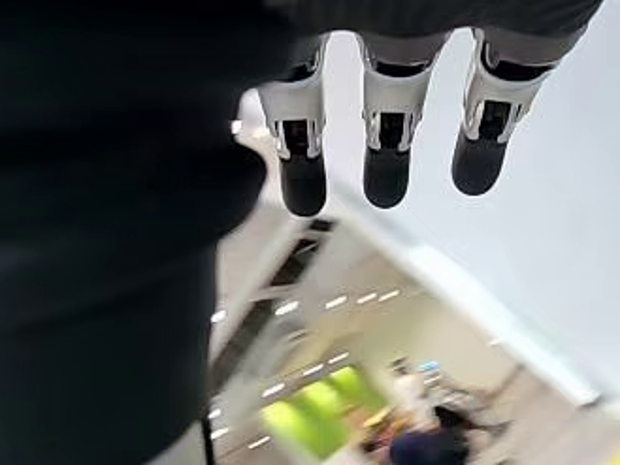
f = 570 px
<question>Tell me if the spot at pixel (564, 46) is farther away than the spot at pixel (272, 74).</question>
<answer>Yes.</answer>
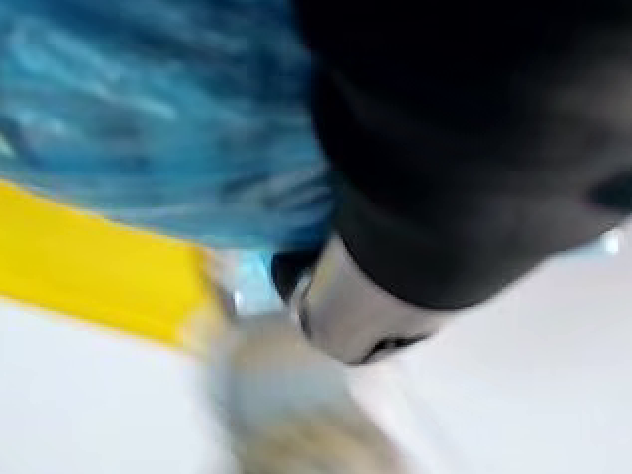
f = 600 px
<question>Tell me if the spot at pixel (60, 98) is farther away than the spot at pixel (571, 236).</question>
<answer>Yes.</answer>
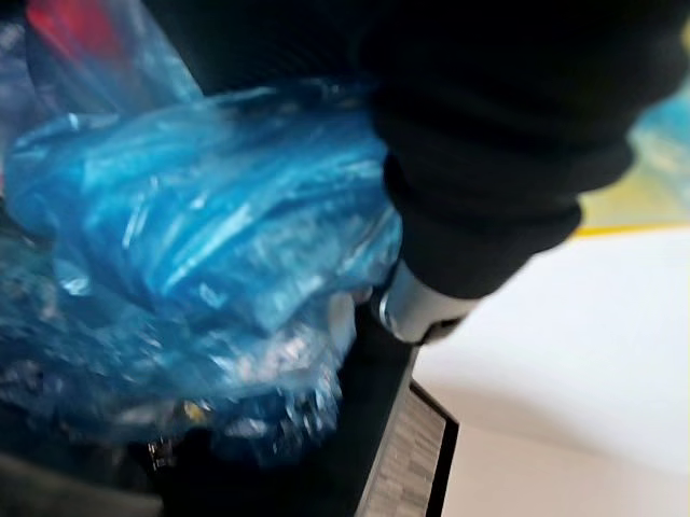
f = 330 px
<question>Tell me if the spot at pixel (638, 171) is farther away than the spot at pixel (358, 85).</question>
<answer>Yes.</answer>
